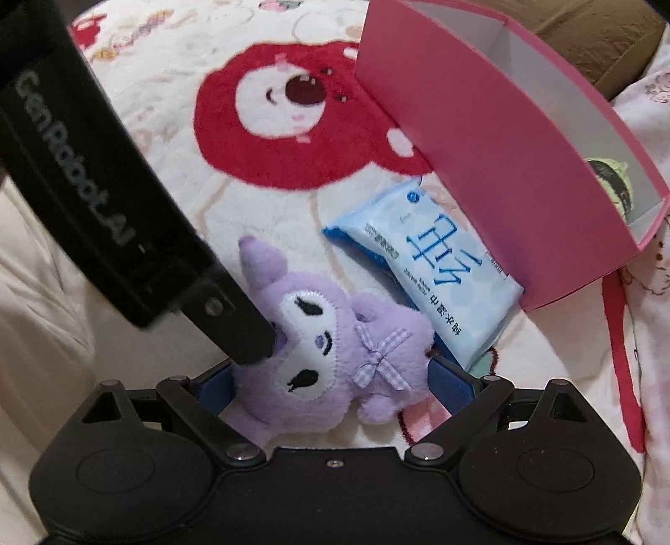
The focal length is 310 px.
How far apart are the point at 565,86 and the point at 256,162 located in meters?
0.339

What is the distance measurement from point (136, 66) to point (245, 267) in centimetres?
29.1

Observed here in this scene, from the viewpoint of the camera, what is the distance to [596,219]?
12.0cm

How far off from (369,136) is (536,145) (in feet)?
0.447

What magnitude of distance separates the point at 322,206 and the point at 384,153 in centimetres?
7.6

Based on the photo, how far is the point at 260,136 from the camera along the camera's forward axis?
0.695 ft

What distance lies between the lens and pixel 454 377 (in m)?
0.104

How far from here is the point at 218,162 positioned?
19.6cm

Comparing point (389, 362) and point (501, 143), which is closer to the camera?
point (389, 362)

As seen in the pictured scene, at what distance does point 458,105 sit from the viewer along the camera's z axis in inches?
6.92

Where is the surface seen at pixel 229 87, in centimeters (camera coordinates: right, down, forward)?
(-9.4, -18.0, 22.5)

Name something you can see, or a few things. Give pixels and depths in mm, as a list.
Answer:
- purple plush toy (318, 356): 126 mm
- pink box (481, 167): 186 mm

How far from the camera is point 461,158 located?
200 mm

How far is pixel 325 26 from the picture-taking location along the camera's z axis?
318 millimetres

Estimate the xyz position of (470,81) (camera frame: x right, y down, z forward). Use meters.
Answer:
(0.088, -0.135, 0.156)

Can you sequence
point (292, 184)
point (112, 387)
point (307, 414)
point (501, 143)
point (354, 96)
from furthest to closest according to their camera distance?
1. point (354, 96)
2. point (292, 184)
3. point (501, 143)
4. point (307, 414)
5. point (112, 387)

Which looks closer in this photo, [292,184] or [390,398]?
[390,398]

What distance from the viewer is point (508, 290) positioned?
18.0 centimetres
